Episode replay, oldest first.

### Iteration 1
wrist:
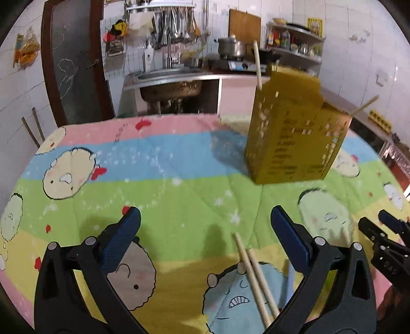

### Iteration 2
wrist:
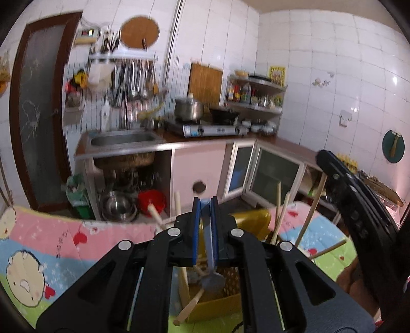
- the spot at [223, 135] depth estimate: 1.332 m
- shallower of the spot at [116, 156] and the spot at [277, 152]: the spot at [116, 156]
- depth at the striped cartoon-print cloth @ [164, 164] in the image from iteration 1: 0.245 m
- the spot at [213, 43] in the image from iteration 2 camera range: 1.407 m
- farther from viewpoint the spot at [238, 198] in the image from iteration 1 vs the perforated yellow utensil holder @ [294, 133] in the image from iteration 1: the spot at [238, 198] in the image from iteration 1
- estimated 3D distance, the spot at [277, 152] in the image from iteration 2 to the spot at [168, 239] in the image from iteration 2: 1.445 m
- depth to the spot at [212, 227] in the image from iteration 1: 0.173 m
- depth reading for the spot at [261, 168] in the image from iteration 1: 0.207 m
